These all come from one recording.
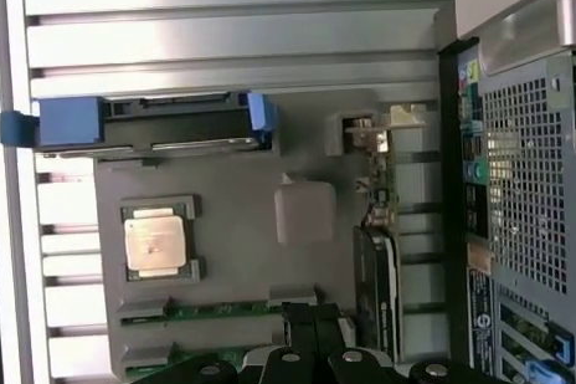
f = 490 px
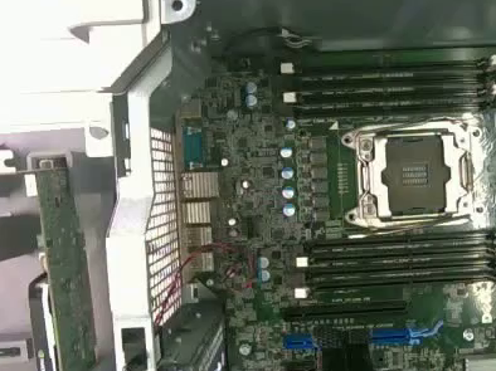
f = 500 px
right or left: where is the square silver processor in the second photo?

right

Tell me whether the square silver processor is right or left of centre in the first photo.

left

